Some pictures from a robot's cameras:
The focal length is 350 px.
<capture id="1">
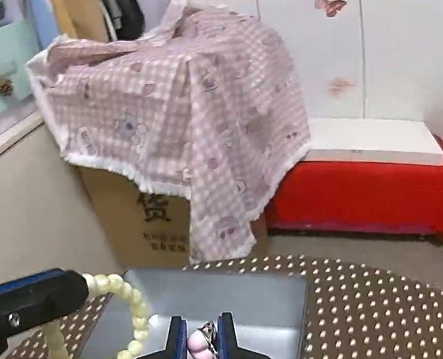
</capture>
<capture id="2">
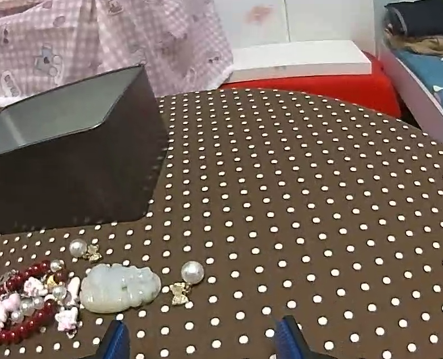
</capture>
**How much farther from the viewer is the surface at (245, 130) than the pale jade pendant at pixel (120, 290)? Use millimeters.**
109 mm

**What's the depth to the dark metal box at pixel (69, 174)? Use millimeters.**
193 mm

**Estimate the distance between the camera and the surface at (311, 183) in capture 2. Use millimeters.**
212 mm

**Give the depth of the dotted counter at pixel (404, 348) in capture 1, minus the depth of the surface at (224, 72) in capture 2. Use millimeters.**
-1003 mm

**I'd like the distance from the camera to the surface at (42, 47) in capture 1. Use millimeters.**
937 mm

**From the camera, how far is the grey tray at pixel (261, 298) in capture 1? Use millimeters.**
247 mm

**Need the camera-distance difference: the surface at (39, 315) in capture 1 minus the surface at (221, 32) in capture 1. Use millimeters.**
-917 mm

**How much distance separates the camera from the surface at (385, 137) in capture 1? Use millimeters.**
1231 mm

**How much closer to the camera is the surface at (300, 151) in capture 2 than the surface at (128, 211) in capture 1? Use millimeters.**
789 mm

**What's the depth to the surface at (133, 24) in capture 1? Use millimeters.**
1255 mm

